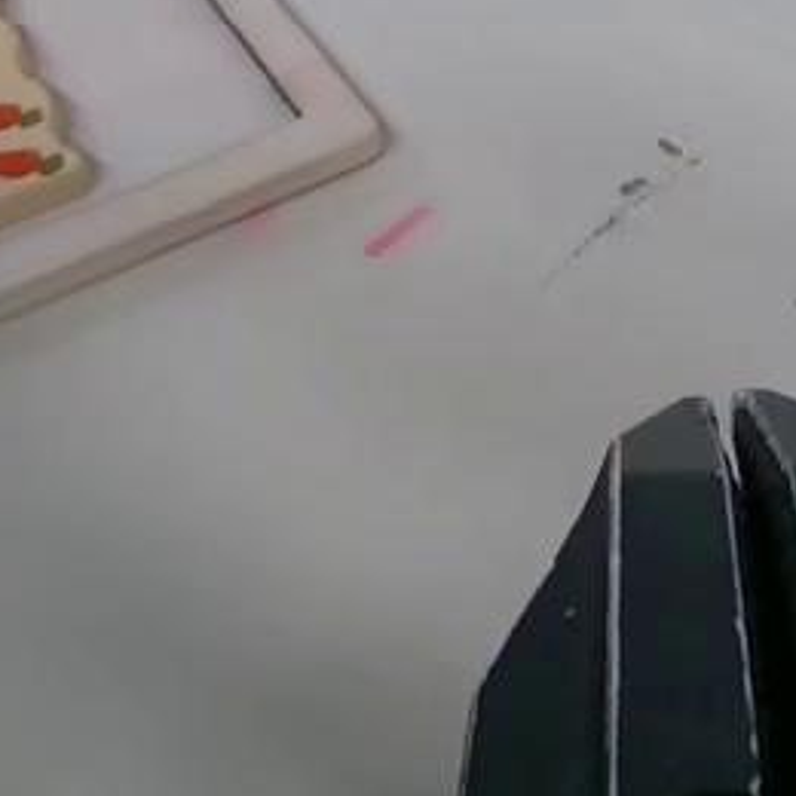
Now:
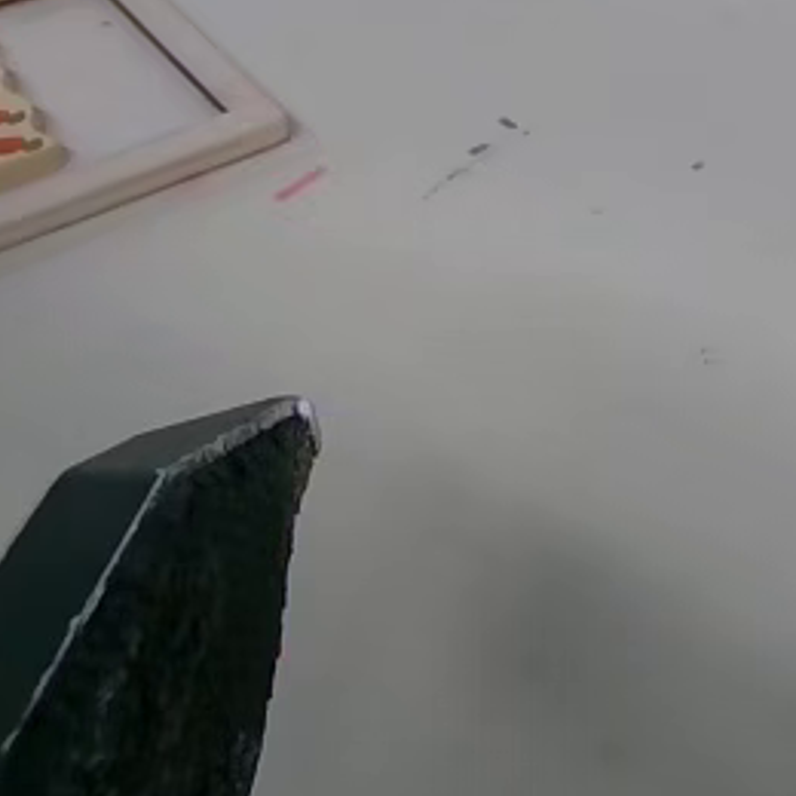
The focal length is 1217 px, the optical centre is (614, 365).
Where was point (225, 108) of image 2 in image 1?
[298, 110]
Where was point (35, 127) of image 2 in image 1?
[54, 132]
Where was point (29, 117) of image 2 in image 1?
[46, 117]
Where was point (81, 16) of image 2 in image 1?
out of view
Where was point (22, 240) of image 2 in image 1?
[38, 306]
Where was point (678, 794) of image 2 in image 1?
out of view
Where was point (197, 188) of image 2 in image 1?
[264, 231]
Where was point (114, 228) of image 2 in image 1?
[157, 293]
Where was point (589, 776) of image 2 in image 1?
out of view
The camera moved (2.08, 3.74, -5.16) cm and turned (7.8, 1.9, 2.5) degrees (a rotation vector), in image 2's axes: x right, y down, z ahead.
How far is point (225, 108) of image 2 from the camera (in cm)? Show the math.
In image 1: (298, 110)
Lens distortion: small
Corrected for the turn = (298, 110) rotated by (-7.8, -1.9, -2.5) degrees = (253, 292)
Disparity in y = 292 - 108 = 184 px
Pixels from centre = 292 - 365 = -73 px
Depth = (focal length * move down - pixels from centre * move ahead) / disparity = (1217 * 3.74 - (-73) * (-5.16)) / 184 = (4551.58 - 376.68) / 184 = 4174.9 / 184 = 22.7 cm
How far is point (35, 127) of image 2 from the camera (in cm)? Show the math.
In image 1: (54, 132)
Lens distortion: small
Corrected for the turn = (54, 132) rotated by (-7.8, -1.9, -2.5) degrees = (7, 323)
Disparity in y = 323 - 127 = 196 px
Pixels from centre = 323 - 365 = -42 px
Depth = (focal length * move down - pixels from centre * move ahead) / disparity = (1217 * 3.74 - (-42) * (-5.16)) / 196 = (4551.58 - 216.72) / 196 = 4334.86 / 196 = 22.1 cm
